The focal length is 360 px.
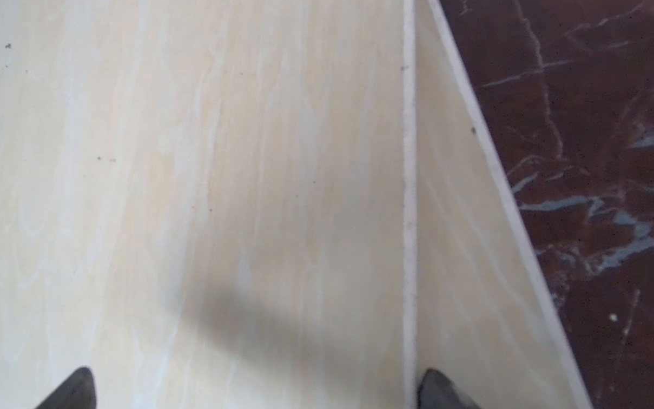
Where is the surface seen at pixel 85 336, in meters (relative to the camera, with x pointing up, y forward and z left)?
(-0.050, 0.133, 0.096)

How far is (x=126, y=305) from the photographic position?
13.2 centimetres

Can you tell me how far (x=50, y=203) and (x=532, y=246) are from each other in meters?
0.201

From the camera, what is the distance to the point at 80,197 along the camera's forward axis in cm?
13.8

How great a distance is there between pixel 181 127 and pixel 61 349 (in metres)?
0.098

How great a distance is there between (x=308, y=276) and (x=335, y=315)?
0.014 metres

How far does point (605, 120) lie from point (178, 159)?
15.5 centimetres

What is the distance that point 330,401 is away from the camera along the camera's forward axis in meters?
0.122

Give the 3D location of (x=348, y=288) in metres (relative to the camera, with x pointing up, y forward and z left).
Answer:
(-0.025, 0.123, -0.006)

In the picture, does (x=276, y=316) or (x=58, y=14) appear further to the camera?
(x=58, y=14)

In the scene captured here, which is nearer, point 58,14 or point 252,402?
point 252,402

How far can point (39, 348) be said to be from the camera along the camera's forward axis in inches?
5.36

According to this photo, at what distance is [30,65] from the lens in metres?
0.150

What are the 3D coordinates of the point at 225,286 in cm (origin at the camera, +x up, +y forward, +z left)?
(-2.7, 12.7, 3.7)

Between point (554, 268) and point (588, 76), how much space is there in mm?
67

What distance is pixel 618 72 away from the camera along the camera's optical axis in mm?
149

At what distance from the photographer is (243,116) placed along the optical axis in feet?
0.408

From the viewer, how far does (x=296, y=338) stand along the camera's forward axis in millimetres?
124

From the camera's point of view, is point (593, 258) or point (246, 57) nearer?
point (246, 57)

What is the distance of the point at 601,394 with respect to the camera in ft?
0.523

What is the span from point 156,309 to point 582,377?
15.9 centimetres
